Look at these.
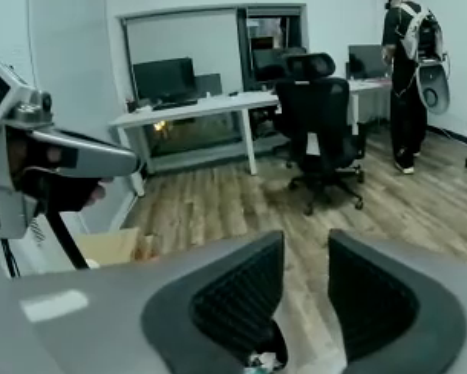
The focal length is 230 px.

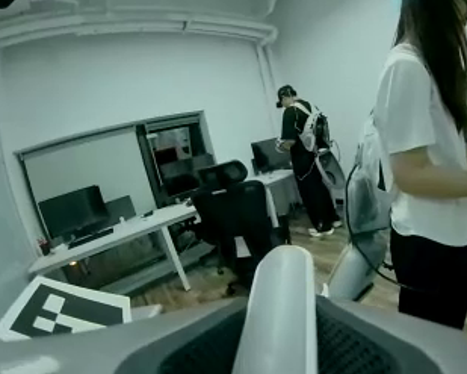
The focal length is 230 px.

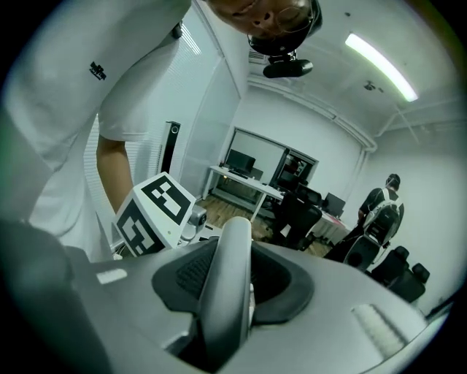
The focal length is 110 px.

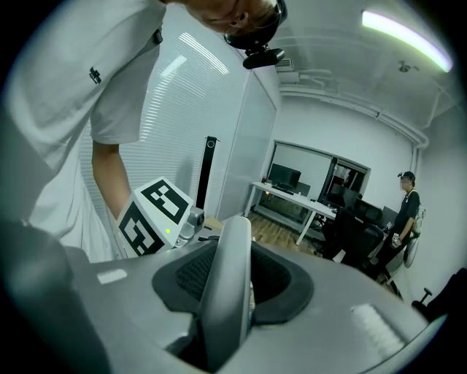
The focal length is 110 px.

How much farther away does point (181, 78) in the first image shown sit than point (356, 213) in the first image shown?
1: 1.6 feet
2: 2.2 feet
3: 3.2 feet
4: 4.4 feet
2: 2.2 feet
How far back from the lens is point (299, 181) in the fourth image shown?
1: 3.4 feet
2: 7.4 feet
2: 7.4 feet
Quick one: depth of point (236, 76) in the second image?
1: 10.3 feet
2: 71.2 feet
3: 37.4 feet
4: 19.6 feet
1: 10.3 feet
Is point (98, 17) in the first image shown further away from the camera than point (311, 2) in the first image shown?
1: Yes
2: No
2: No
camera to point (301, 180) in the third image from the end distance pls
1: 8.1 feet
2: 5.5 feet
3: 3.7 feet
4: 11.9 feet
1: 8.1 feet
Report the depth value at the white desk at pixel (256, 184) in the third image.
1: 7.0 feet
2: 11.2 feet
1: 7.0 feet
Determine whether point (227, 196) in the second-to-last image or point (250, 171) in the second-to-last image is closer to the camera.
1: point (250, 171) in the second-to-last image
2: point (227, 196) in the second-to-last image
1: point (250, 171) in the second-to-last image
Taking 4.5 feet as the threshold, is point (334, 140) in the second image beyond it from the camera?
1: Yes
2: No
1: Yes
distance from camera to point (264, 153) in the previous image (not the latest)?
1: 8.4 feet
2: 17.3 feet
1: 8.4 feet
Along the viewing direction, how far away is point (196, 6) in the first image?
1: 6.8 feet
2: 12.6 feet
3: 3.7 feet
1: 6.8 feet
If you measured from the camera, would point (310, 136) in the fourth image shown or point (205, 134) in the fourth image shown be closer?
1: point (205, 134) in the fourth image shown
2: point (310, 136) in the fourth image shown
1: point (205, 134) in the fourth image shown
